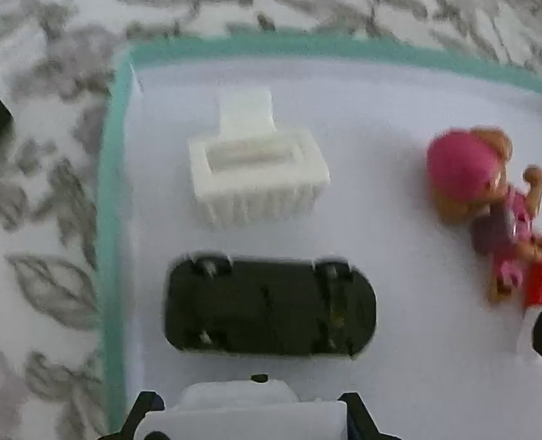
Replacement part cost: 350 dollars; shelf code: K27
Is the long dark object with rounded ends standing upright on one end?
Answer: No, it's lying flat.
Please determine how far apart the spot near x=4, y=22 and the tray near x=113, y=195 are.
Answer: 21 cm
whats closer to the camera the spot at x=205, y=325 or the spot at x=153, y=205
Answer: The spot at x=205, y=325
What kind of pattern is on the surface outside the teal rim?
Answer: It has a grey leafy pattern on a pale background.
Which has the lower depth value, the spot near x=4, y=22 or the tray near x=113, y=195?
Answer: The tray
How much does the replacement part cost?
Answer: 350 dollars
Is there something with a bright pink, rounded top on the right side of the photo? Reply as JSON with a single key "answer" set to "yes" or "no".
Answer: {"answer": "yes"}
